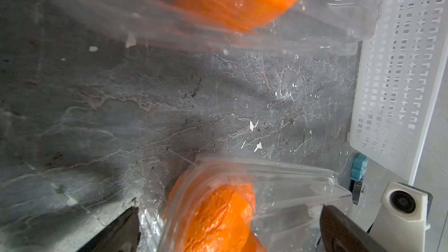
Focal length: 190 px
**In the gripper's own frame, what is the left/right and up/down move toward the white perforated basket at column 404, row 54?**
Right: 25.0 cm, up: 4.0 cm.

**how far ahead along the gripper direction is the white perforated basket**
Roughly 21.4 cm.

